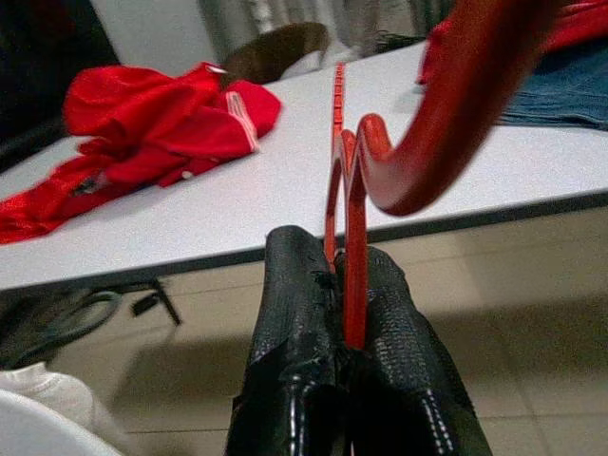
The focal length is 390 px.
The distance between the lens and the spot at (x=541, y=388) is 84.3 centimetres.
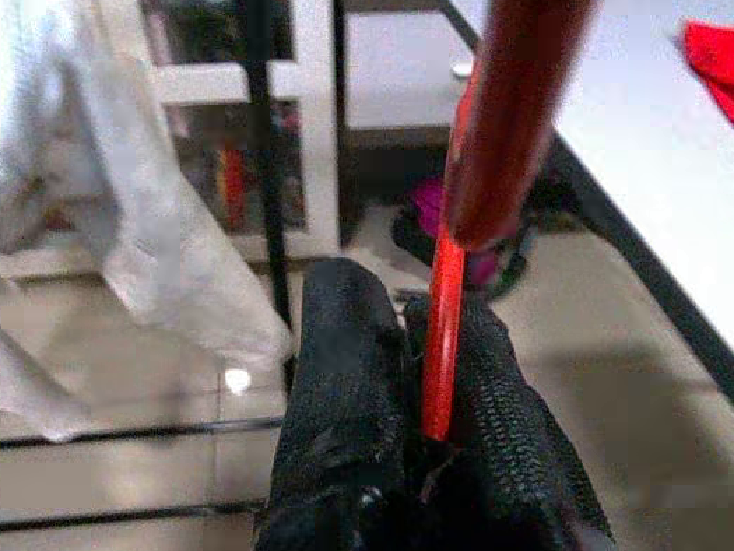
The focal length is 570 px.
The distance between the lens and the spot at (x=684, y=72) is 41.3 centimetres.
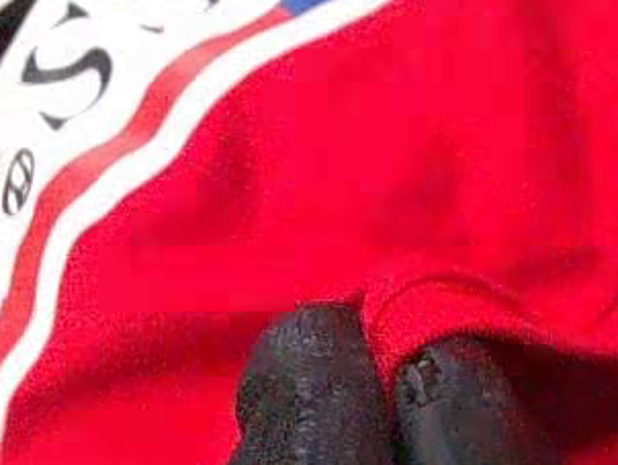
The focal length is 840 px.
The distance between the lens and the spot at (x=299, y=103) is 12.8 centimetres.
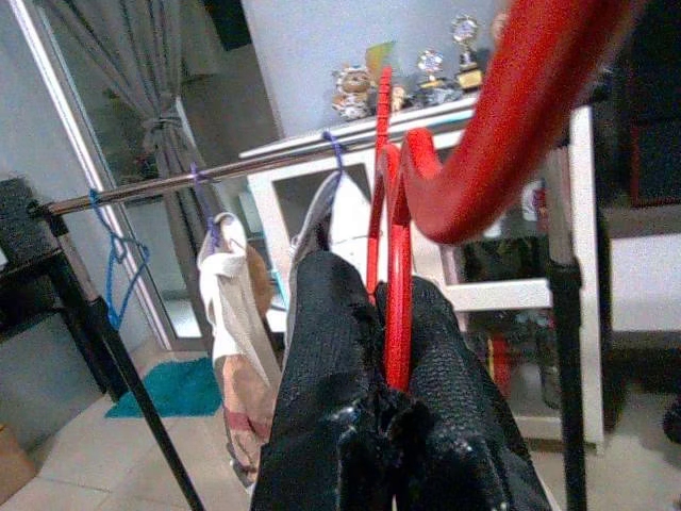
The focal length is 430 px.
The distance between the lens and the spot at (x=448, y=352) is 6.7 centimetres.
